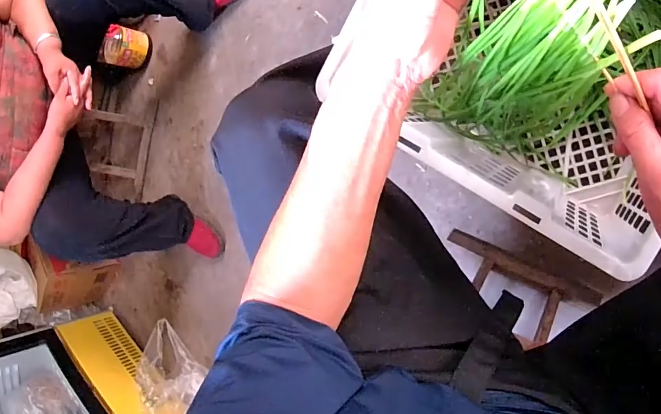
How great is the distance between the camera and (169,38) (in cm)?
108.4

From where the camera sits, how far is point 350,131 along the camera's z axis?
0.898 ft

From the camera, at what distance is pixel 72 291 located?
1110mm

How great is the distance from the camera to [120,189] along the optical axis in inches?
47.71

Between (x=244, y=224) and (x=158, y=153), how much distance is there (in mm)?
901

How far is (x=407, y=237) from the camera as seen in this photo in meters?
0.403

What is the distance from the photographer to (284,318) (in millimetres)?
312

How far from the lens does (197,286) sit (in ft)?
3.512

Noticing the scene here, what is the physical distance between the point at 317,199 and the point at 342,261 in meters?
0.054

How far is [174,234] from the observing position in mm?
992

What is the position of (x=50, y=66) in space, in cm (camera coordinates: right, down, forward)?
(-55.8, -24.6, 65.7)

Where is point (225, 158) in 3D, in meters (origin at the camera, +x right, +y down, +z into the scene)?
(-0.092, -0.040, 0.357)

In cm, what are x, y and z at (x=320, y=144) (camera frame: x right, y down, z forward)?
(-0.7, -4.2, 28.3)

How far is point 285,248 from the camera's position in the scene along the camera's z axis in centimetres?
31.0
